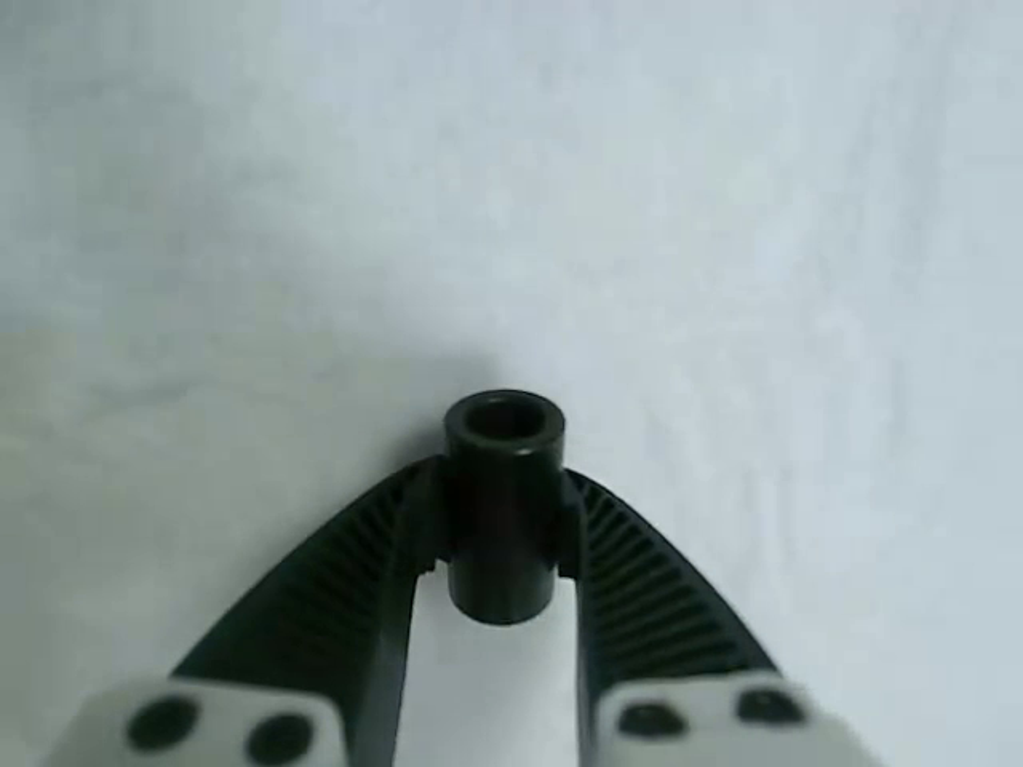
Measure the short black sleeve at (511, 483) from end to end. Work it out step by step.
Real size ≈ 4.0 cm
Opposite edges: (511, 390), (511, 623)
Apparent size = 623 - 390 = 233 px
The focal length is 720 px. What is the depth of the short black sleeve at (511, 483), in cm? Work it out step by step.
Depth = focal length * real size / apparent size = 720 * 4.0 / 233 = 12.4 cm
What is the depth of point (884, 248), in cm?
12.4
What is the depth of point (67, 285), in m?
0.119
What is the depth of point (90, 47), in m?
0.116
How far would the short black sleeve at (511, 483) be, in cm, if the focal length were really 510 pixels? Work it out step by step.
Depth = focal length * real size / apparent size = 510 * 4.0 / 233 = 8.8 cm
